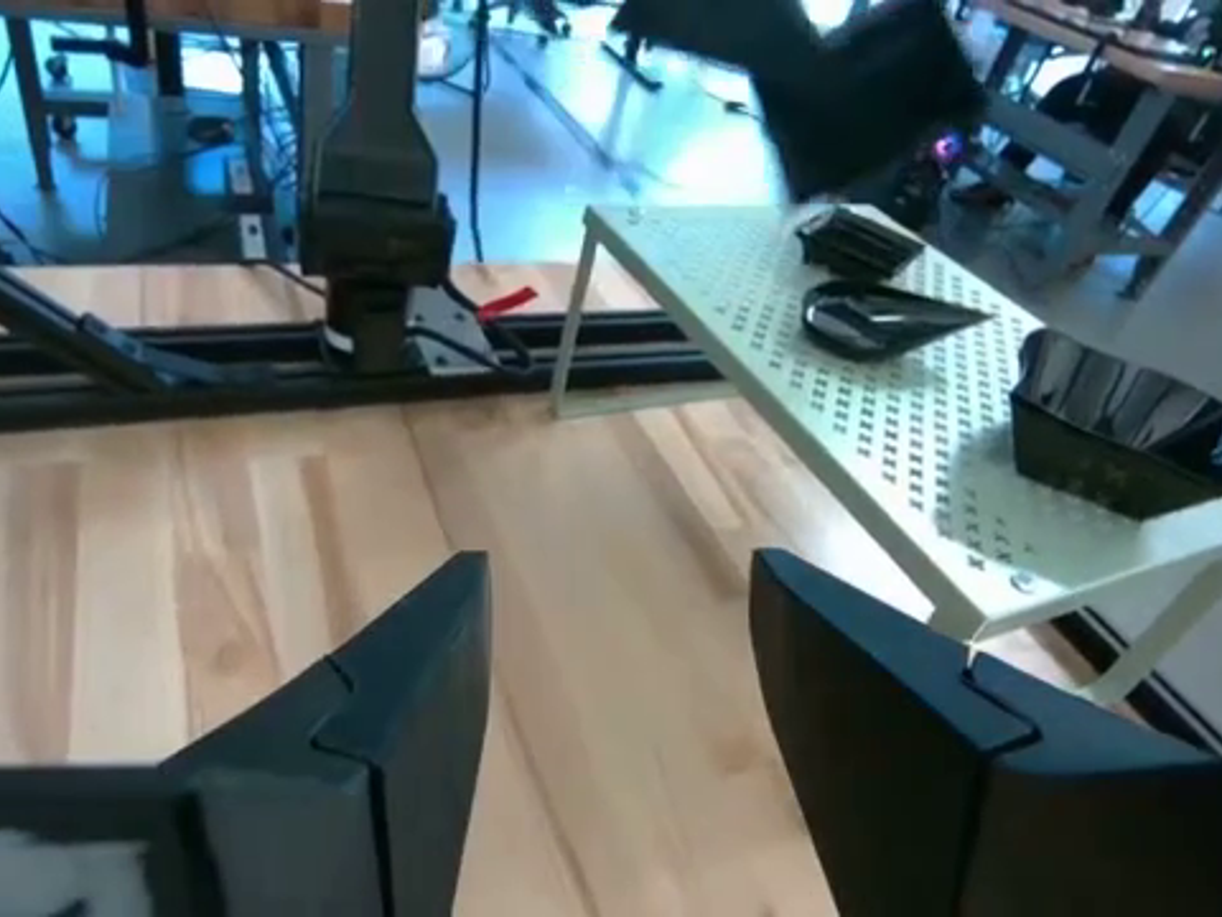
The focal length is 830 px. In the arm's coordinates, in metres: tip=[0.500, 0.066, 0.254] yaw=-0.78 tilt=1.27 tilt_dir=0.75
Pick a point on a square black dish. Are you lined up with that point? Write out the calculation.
Square black dish: at (1134, 459)
Where the gripper would land if it went straight down: below the image
Error right in the image: about 0.227 m
Error up in the image: about 0.178 m
Image right, in the arm's axes = (cos(yaw), sin(yaw)) = (cos(-0.78), sin(-0.78)) = (0.711, -0.703)
Image up, in the arm's axes = (-sin(yaw), cos(yaw)) = (0.703, 0.711)
Move = error right * image right + error up * image up = 0.227 * (0.711, -0.703) + 0.178 * (0.703, 0.711) = (0.287, -0.033) m
Target = tip + move = (0.500, 0.066) + (0.287, -0.033) = (0.787, 0.033) m
Length of the move = sqrt(0.287^2 + (-0.033)^2) = 0.289 m
Lined up (within 0.02 m)? 0.289 >= 0.02, so no
